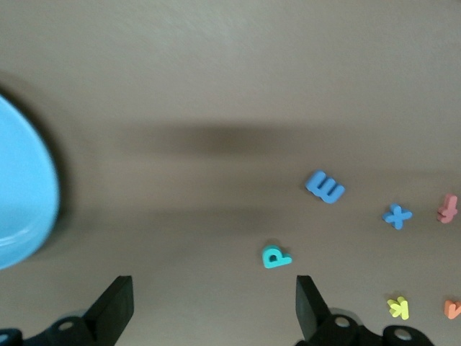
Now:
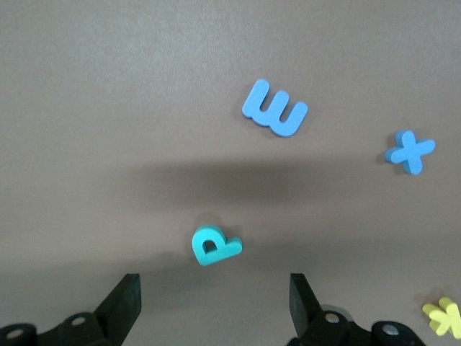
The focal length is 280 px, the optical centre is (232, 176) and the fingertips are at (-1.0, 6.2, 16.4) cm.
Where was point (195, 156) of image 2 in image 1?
[274, 207]
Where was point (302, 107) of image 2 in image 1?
[341, 188]
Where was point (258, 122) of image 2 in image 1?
[315, 194]
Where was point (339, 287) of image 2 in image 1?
[342, 289]
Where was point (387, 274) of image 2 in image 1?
[370, 282]
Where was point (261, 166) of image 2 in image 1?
[312, 217]
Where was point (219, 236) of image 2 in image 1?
[279, 253]
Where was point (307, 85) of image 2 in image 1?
[346, 176]
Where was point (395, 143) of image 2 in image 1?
[389, 210]
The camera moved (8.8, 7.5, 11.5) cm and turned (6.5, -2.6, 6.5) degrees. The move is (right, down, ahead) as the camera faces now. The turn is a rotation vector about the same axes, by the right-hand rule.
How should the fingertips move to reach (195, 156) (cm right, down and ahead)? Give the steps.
Match in image 1: (274, 207)
Lens distortion: small
With the camera's turn undone = (274, 207) rotated by (-6.5, 2.6, -6.5) degrees = (293, 234)
Disparity in x = 293 - 195 = 98 px
Pixels from centre = 293 - 232 = 61 px
Depth = (focal length · move right - pixels from centre · move ahead) / disparity = (280 · 8.8 - 61 · 11.5) / 98 = (2464 - 701.5) / 98 = 1762.5 / 98 = 18.0 cm
Right of the camera = (x - centre x) · depth / focal length = (195 - 232) · 18.0 / 280 = -2.4 cm
Down from the camera = (y - centre y) · depth / focal length = (156 - 176) · 18.0 / 280 = -1.3 cm
Offset = (right, down, depth) - fingertips = (-2.4, -1.3, 18.0) - (-1.0, 6.2, 16.4) = (-1.4, -7.5, 1.6) cm
Would the fingertips close on that exact spot? no
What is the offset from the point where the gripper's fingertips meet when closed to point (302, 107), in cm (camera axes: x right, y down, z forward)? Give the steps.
Match in image 1: (341, 188)
Lens distortion: small
With the camera's turn undone = (341, 188) rotated by (-6.5, 2.6, -6.5) degrees = (359, 207)
Disparity in y = 207 - 107 = 100 px
Pixels from centre = 207 - 176 = 31 px
Depth = (focal length · move down - pixels from centre · move ahead) / disparity = (280 · 7.5 - 31 · 11.5) / 100 = (2100 - 356.5) / 100 = 1743.5 / 100 = 17.4 cm
Right of the camera = (x - centre x) · depth / focal length = (302 - 232) · 17.4 / 280 = 4.3 cm
Down from the camera = (y - centre y) · depth / focal length = (107 - 176) · 17.4 / 280 = -4.3 cm
Offset = (right, down, depth) - fingertips = (4.3, -4.3, 17.4) - (-1.0, 6.2, 16.4) = (5.3, -10.5, 1.0) cm
Would the fingertips close on that exact spot? no
